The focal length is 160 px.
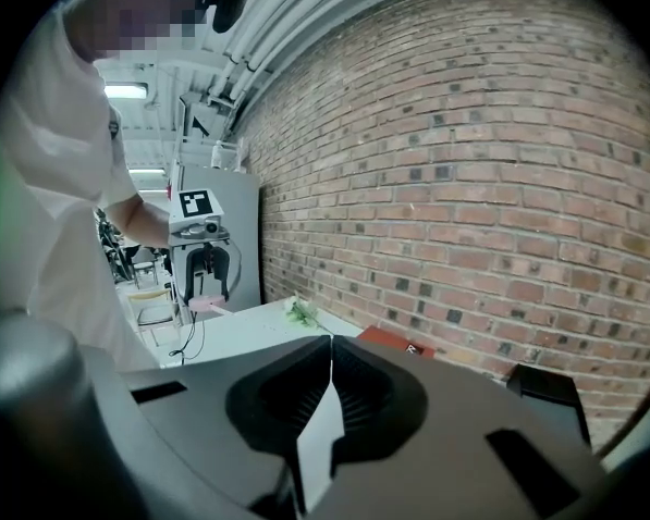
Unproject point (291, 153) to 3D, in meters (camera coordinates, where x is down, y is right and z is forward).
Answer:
(-0.631, -0.208, 0.874)

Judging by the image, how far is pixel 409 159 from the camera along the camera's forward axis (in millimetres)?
430

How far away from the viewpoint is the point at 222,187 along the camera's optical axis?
89.6 cm

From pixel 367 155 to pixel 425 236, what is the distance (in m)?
0.365

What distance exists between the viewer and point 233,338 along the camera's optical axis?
54.3 centimetres

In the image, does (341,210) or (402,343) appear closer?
(402,343)

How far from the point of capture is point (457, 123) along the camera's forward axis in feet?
0.986

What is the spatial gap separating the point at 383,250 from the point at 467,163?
0.371 m

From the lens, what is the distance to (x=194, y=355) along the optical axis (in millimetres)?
425

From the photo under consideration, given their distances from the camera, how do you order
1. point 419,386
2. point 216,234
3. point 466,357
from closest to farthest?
point 419,386
point 216,234
point 466,357

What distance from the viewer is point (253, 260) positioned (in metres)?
1.144

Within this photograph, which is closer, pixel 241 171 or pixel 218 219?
pixel 218 219

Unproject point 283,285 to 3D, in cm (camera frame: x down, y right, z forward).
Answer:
(17.0, -27.5, 107.3)

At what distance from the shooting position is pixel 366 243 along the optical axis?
58.9 cm

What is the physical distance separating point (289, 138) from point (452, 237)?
1038mm

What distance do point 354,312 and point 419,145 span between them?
0.659 metres

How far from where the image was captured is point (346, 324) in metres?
0.675

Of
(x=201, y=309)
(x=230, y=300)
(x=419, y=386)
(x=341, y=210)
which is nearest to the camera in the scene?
(x=419, y=386)

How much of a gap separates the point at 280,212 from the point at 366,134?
0.680 m

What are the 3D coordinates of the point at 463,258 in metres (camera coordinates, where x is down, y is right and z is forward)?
(-0.004, 0.376, 0.364)

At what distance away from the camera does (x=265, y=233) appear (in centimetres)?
119.9

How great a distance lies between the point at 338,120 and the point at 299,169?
1.059 ft
